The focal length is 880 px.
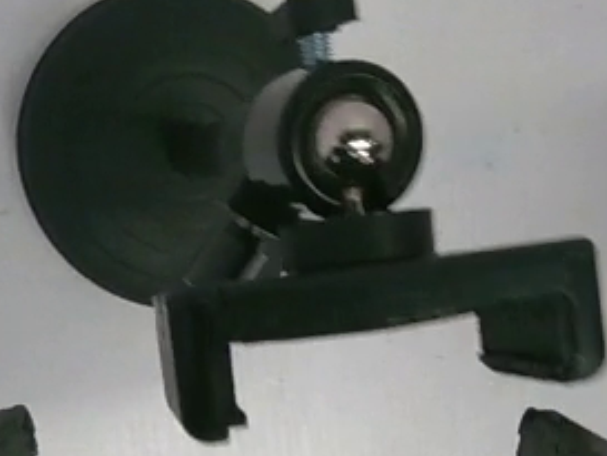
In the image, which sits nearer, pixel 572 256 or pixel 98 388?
pixel 572 256

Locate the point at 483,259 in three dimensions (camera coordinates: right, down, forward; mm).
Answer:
(29, 5, 141)

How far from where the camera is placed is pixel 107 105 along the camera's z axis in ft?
0.967

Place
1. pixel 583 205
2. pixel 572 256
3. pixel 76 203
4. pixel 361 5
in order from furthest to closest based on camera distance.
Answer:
pixel 583 205 > pixel 361 5 > pixel 76 203 > pixel 572 256

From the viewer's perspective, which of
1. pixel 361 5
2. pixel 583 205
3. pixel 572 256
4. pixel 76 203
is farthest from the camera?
pixel 583 205

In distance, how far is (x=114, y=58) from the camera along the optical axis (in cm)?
29.5

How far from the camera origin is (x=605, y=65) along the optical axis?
0.362 meters

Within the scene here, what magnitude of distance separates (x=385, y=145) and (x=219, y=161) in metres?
0.160

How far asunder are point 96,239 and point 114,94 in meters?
0.048

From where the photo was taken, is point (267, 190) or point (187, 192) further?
point (187, 192)

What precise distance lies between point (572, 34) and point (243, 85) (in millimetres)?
138

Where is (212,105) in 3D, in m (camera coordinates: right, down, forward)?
(-0.031, -0.041, 0.303)

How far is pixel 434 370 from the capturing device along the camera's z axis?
13.81 inches

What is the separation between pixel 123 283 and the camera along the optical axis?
304 millimetres

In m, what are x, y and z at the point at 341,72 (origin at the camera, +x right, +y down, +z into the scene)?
(0.006, -0.025, 0.148)

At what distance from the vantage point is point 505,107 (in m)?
0.350

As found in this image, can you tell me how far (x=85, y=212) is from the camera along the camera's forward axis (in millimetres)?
295

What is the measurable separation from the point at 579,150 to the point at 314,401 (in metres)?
0.148

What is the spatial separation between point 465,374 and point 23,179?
18.8 cm

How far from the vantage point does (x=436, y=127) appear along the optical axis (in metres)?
0.342

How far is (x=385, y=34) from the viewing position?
0.333m

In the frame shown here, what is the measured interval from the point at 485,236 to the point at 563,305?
0.693 feet
